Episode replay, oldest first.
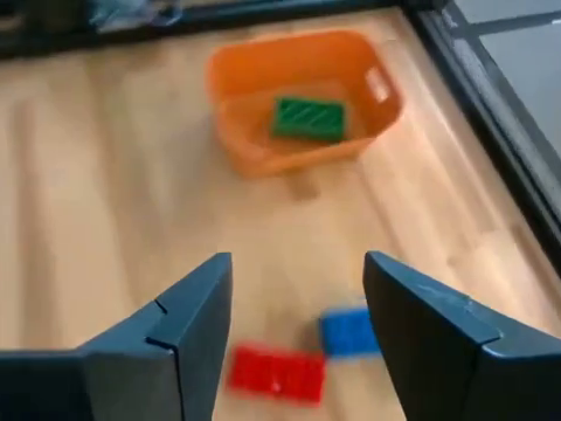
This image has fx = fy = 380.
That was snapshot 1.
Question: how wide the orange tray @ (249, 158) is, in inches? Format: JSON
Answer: {"result_in": 4.3}

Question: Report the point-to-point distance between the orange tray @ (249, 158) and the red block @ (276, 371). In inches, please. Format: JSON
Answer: {"result_in": 6.3}

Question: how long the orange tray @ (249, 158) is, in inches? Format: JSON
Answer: {"result_in": 6.1}

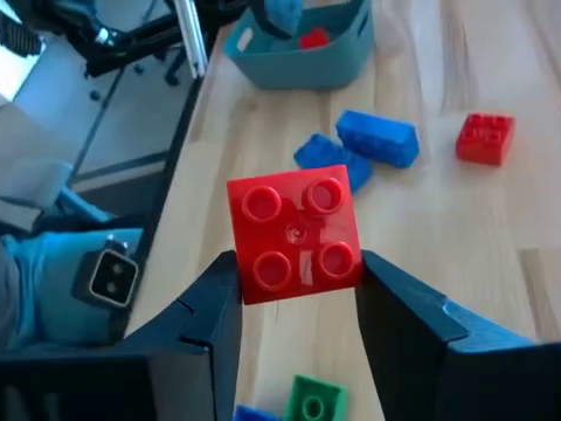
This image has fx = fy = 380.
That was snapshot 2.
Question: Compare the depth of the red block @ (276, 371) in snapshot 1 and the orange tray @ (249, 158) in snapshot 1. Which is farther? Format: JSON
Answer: {"result": "orange tray"}

